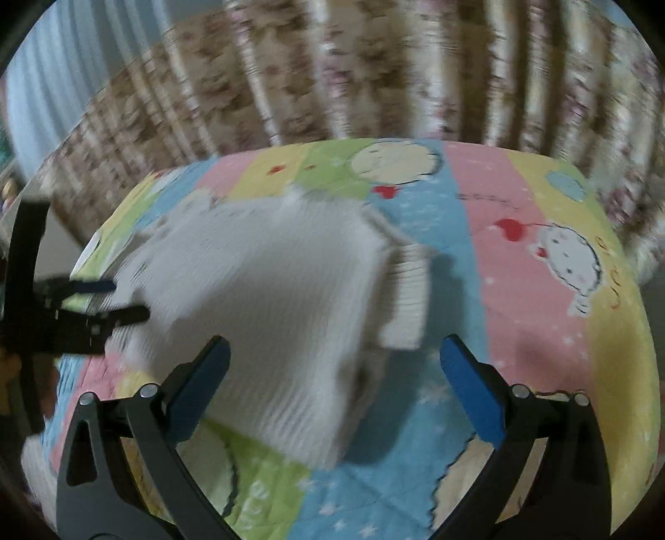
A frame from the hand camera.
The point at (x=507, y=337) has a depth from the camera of 16.6 centimeters.
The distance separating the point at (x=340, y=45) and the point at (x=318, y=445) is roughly 62.4 centimeters.
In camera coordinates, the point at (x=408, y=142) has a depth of 39.1 centimeters.
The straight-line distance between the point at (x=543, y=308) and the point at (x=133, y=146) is 113.4 centimeters.
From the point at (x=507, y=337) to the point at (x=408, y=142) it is 35.1 centimeters.
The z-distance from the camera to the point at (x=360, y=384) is 15.6 centimeters.
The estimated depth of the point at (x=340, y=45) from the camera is 38.7 centimeters.
